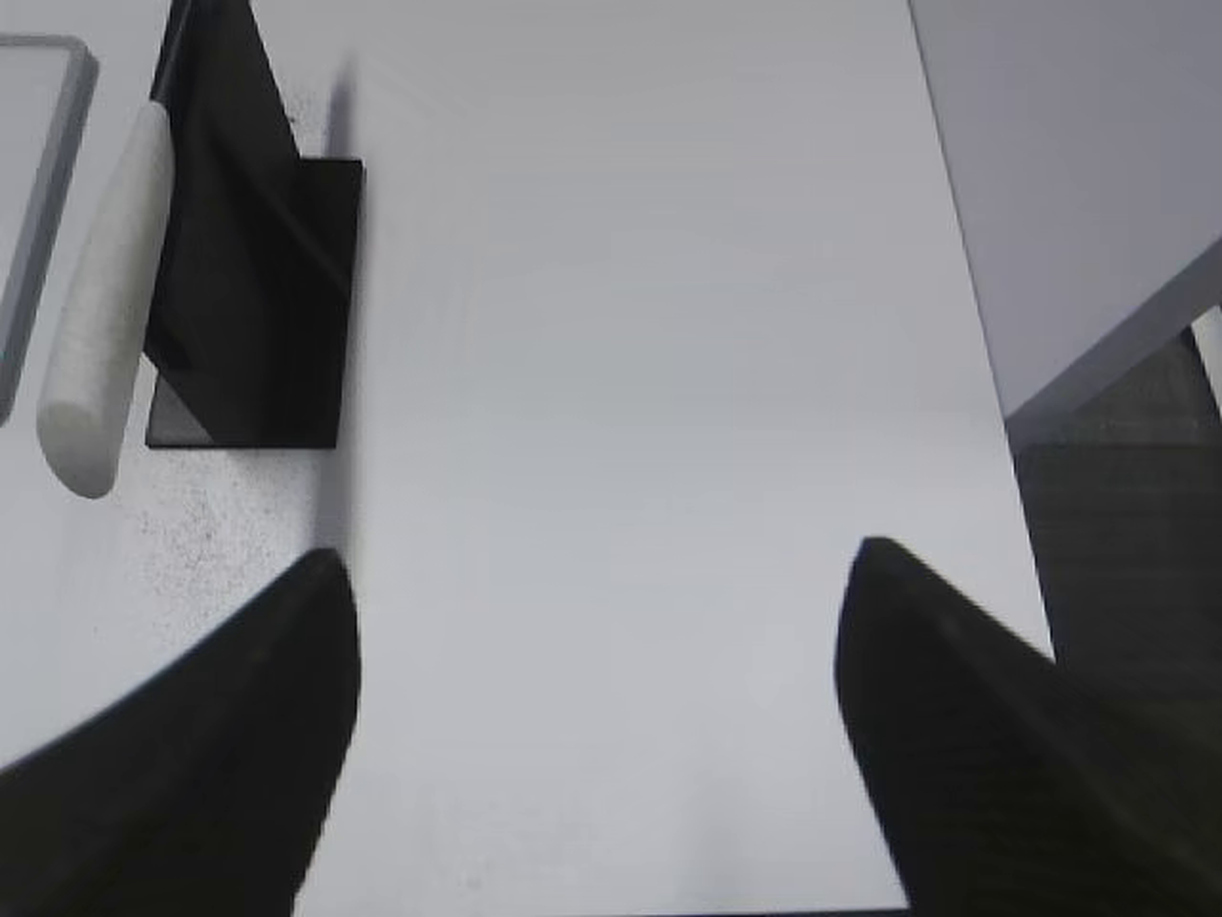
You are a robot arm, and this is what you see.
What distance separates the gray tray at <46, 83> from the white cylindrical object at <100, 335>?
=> About 0.295 m.
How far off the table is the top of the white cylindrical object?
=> About 0.153 m.
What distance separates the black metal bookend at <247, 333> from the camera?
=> About 0.375 m.
